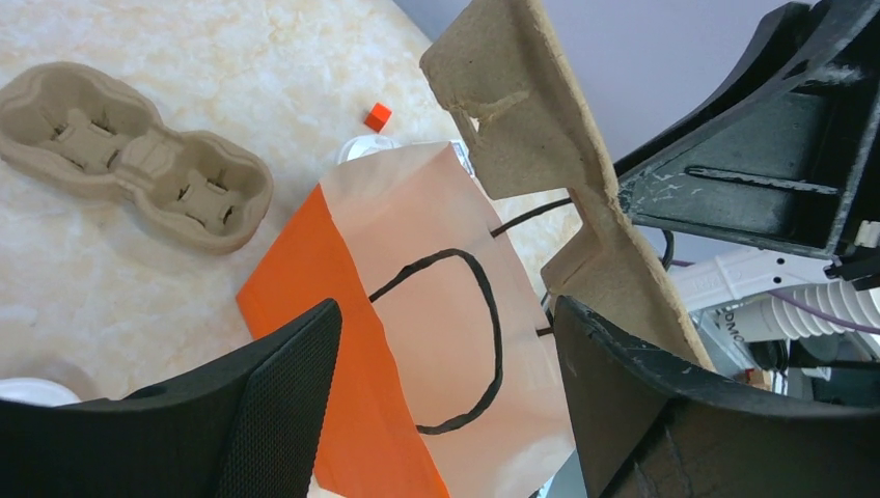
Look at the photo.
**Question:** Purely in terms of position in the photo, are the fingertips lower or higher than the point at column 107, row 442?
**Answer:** higher

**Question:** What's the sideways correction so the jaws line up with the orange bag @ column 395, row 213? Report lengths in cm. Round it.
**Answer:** left 4 centimeters

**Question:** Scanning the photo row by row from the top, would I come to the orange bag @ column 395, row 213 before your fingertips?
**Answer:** yes

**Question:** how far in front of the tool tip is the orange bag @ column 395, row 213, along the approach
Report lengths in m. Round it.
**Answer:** 0.14 meters

